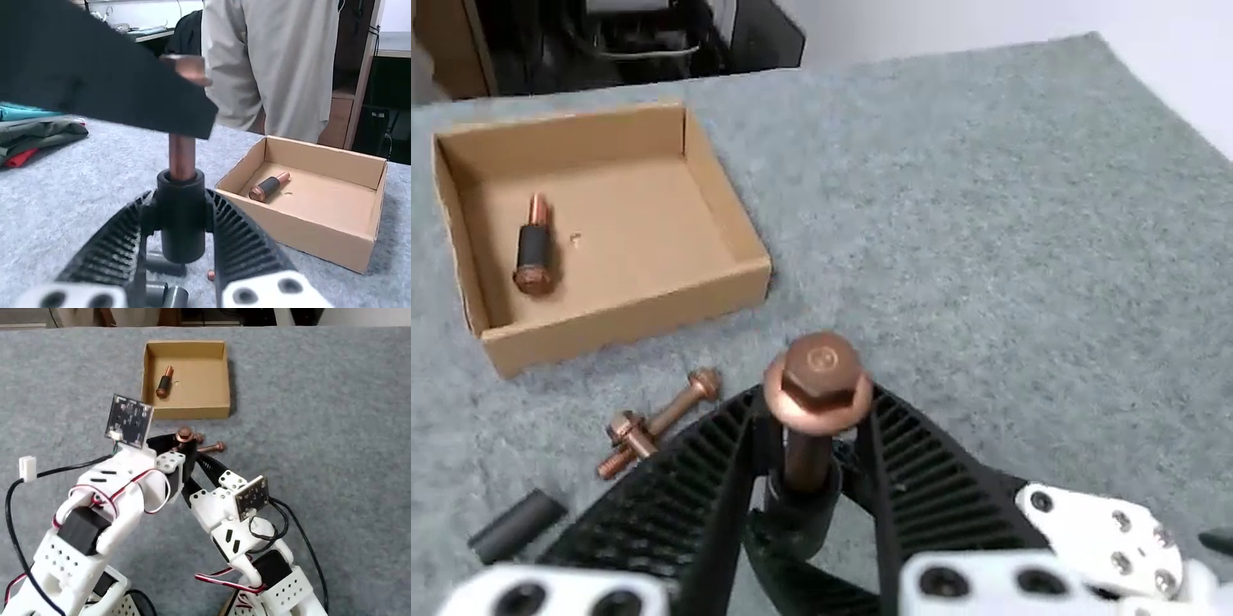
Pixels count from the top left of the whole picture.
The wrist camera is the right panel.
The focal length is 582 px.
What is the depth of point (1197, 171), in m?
0.541
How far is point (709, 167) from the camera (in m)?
0.412
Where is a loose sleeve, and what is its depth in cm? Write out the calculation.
Pixel: (513, 526)
Opposite edges: (504, 511), (528, 542)
Size in pixels = √((528 − 504)² + (542 − 511)²) = 39 px
Real size ≈ 1.8 cm
Depth = focal length × real size ÷ size in pixels = 582 × 1.8 ÷ 39 = 26.9 cm
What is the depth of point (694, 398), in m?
0.332
